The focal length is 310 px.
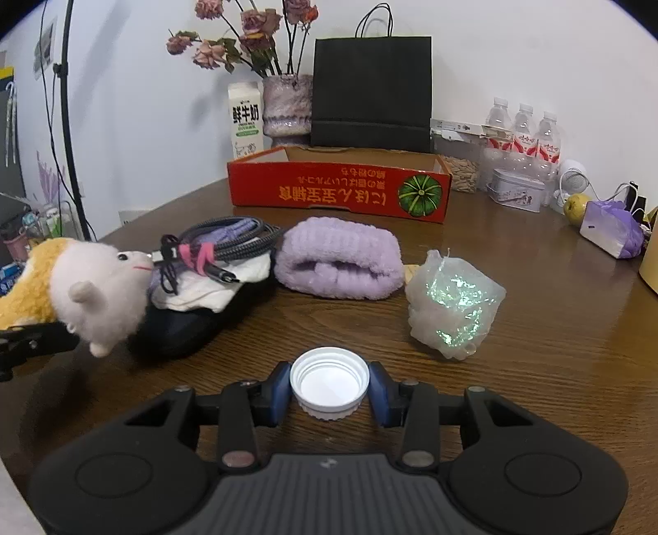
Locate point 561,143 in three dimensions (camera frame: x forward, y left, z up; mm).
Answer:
(492, -541, 359)

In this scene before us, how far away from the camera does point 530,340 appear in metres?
0.197

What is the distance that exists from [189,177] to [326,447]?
1.004m

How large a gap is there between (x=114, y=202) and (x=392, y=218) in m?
1.285

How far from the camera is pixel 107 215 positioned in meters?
1.131

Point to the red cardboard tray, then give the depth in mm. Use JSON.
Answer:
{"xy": [339, 193], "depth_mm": 405}

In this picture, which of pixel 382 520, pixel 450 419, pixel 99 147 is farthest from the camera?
pixel 99 147

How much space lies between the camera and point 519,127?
50.8cm

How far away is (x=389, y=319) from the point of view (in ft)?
0.721

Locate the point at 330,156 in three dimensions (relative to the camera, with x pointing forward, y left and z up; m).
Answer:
(0.588, 0.001, 0.291)

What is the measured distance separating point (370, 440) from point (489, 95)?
728 mm

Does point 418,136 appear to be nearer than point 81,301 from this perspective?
No

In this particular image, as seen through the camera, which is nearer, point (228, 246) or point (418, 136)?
point (228, 246)

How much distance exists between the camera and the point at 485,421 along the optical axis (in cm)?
6.8

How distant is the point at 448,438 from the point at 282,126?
661 millimetres

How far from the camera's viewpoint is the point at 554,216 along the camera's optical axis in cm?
49.5

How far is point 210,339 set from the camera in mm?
202

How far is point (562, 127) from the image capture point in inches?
18.59
